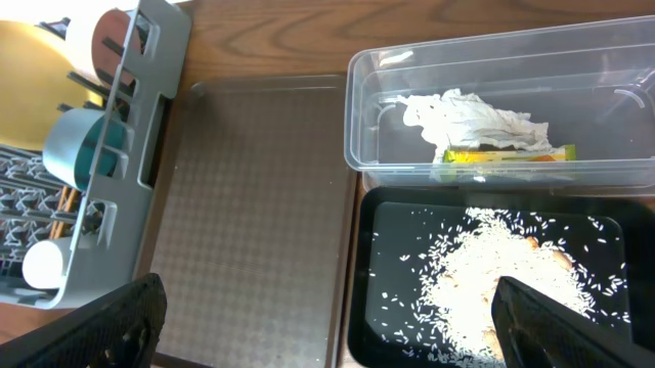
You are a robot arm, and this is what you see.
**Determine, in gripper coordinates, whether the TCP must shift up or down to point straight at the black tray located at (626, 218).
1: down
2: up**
1: down

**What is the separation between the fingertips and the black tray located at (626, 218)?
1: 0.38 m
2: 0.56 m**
1: 0.38 m

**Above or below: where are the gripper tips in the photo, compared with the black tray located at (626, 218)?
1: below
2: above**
1: below

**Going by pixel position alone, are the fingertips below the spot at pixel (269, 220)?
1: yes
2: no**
1: yes

